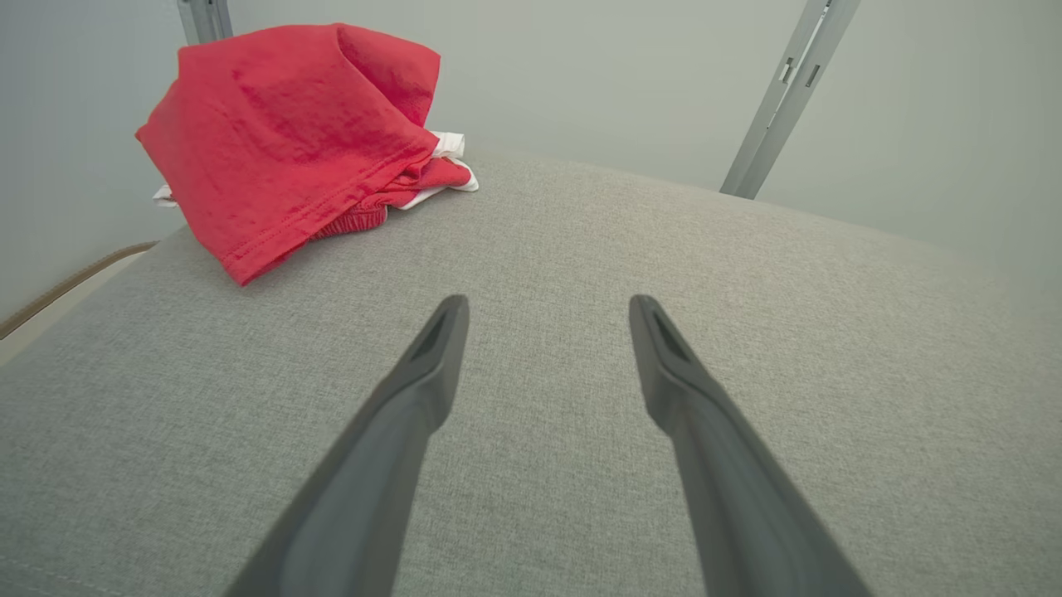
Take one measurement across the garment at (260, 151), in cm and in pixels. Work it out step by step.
Actual size ≈ 22.3 cm
Opposite edges: (165, 181), (432, 99)
Size in pixels = √((432 − 165)² + (181 − 99)²) = 279 px
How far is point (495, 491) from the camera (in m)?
0.192
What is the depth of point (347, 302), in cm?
25.7
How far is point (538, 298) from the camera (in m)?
0.281
